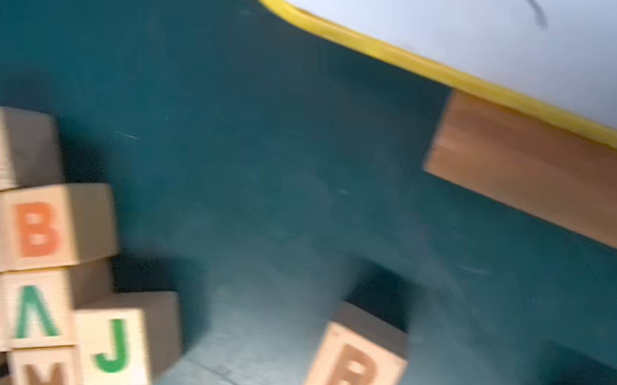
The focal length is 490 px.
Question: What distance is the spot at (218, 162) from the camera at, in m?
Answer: 0.210 meters

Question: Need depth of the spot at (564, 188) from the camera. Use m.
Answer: 0.133 meters

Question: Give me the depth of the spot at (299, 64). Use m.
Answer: 0.204 meters

